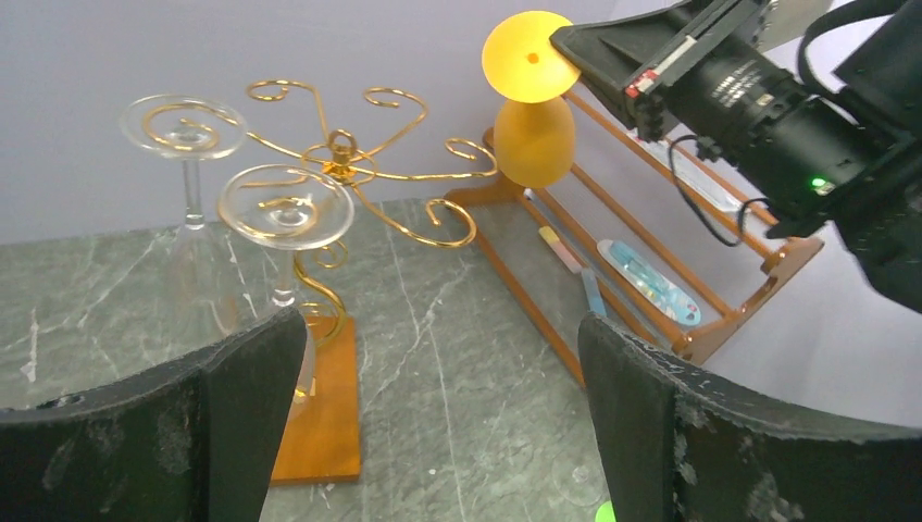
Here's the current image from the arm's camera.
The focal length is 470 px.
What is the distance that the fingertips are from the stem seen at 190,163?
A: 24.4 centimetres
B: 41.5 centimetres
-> A: 24.4 centimetres
